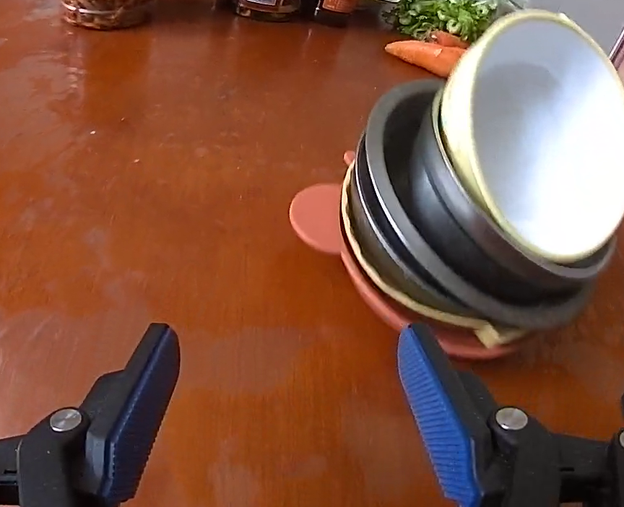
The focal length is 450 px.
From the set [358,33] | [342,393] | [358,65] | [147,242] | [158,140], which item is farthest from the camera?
[358,33]

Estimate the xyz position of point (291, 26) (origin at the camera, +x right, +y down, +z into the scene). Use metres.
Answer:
(-0.021, -0.244, 0.433)

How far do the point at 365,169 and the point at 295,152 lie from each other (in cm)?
10.7

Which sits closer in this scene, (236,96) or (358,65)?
(236,96)

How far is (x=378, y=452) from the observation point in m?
0.17

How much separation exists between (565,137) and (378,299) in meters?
0.13

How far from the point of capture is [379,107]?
0.21m

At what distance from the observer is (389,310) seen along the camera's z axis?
18.8 cm

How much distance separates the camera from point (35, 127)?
0.24 m

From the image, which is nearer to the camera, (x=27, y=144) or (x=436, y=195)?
(x=436, y=195)

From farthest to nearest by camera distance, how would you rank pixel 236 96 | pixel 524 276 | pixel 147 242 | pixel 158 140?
pixel 236 96, pixel 158 140, pixel 147 242, pixel 524 276

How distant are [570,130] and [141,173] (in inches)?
9.40

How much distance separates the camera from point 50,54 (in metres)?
0.29

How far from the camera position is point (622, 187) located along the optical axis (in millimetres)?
183

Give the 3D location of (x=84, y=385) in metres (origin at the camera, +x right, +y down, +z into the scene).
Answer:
(-0.091, 0.055, 0.157)

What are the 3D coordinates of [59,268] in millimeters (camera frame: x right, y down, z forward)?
(-119, 9, 185)

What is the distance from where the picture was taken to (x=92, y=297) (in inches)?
7.16

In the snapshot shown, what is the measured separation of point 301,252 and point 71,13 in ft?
1.03

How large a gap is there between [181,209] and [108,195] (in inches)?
1.65

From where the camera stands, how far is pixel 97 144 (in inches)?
9.60

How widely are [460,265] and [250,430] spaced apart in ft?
0.35

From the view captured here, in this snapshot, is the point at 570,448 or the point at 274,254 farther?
the point at 274,254

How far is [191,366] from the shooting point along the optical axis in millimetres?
178
